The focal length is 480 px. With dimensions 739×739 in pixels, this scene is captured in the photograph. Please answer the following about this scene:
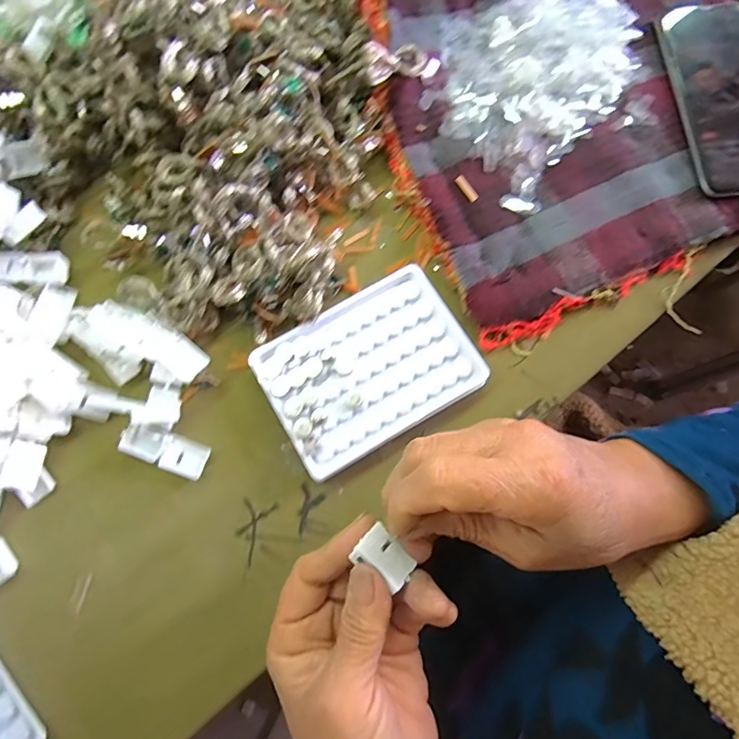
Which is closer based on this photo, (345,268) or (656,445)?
(656,445)

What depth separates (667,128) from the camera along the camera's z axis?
352 millimetres

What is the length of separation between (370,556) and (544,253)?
236mm

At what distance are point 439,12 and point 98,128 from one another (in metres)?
0.273

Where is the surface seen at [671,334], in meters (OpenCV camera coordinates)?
(0.689, -0.079, 1.093)

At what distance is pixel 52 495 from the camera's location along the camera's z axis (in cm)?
30.8

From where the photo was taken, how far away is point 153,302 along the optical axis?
1.020 feet

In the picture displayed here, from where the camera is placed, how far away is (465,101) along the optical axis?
0.357 m

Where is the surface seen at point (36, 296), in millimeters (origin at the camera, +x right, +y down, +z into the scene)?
(-228, -50, 329)

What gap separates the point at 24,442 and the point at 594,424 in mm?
453

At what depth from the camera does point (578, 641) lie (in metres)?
0.258

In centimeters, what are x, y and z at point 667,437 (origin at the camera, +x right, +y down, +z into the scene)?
(15.3, 3.5, 24.7)

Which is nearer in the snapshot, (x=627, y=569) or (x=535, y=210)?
(x=627, y=569)

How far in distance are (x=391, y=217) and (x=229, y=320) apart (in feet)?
0.465

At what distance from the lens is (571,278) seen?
32.7 centimetres

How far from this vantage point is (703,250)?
1.122 ft

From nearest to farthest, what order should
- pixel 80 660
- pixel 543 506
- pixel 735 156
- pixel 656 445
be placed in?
1. pixel 543 506
2. pixel 656 445
3. pixel 80 660
4. pixel 735 156

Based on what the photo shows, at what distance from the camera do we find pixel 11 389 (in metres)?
0.292

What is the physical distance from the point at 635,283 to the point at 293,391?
0.812ft

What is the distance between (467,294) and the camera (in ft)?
1.081

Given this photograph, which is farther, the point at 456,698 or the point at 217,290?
the point at 456,698

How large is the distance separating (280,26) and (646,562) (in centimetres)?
39.8

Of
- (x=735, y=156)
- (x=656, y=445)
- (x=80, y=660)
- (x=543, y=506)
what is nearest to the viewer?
(x=543, y=506)
